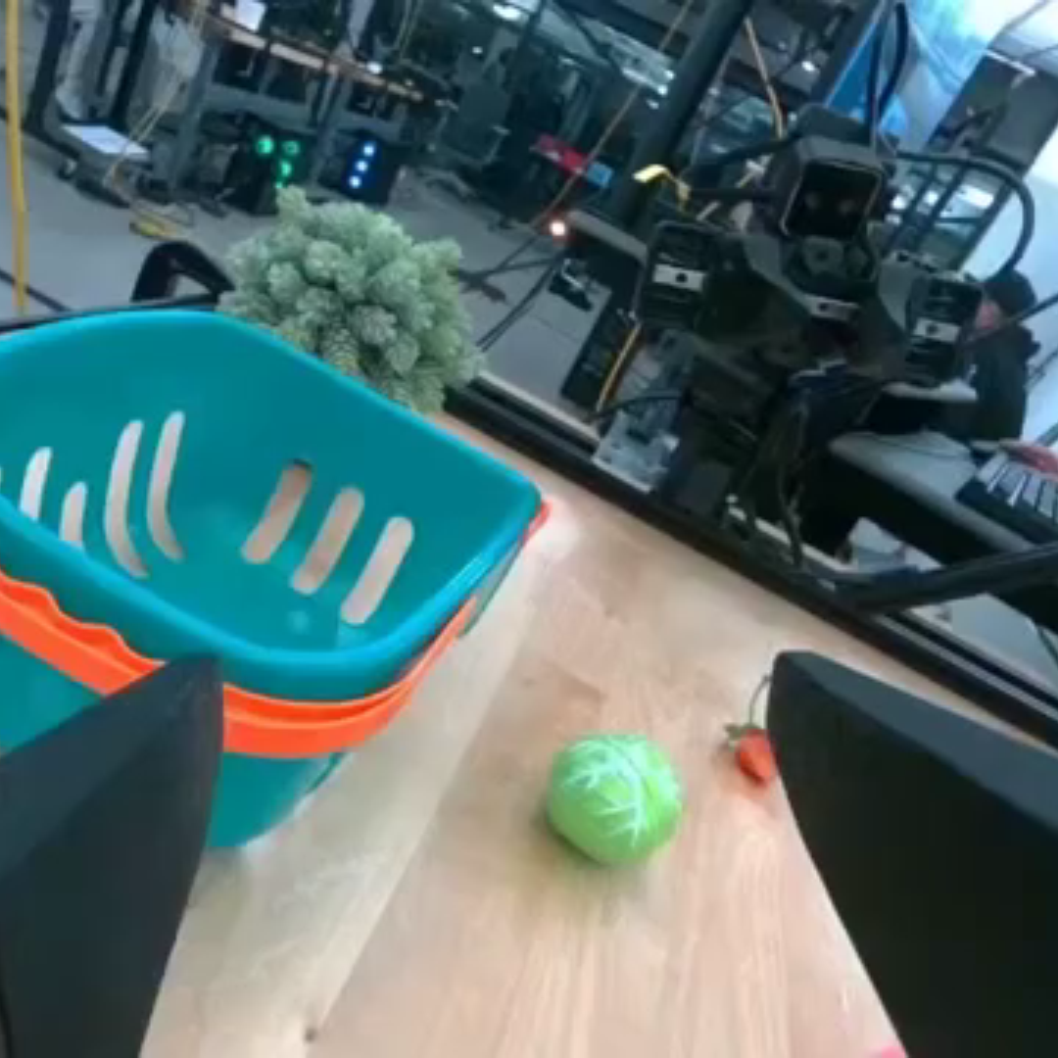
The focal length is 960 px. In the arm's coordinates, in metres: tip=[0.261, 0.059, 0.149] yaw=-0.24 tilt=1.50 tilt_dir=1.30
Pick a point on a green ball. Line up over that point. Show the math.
Green ball: pixel (615, 794)
Going straight down, the gripper lands: below the picture
Offset right in the picture ≈ 0.120 m
Offset up in the picture ≈ 0.180 m
Picture right, in the arm's axes = (cos(yaw), sin(yaw)) = (cos(-0.24), sin(-0.24)) = (0.971, -0.238)
Picture up, in the arm's axes = (-sin(yaw), cos(yaw)) = (0.238, 0.971)
Move = offset right × picture right + offset up × picture up = 0.120 × (0.971, -0.238) + 0.180 × (0.238, 0.971) = (0.159, 0.146) m
Goal = tip + move = (0.261, 0.059) + (0.159, 0.146) = (0.420, 0.205) m
Length of the move = √(0.159² + 0.146²) = 0.216 m
Lined up to begin with (within 0.02 m)? 0.216 ≥ 0.02, so no
